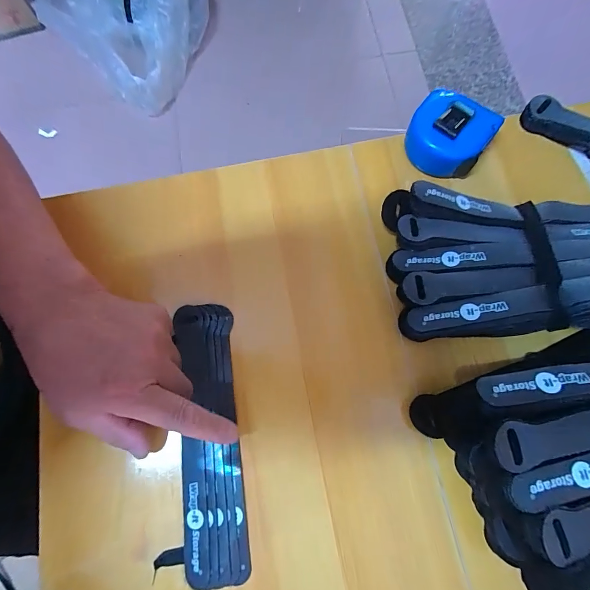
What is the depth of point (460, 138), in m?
0.288
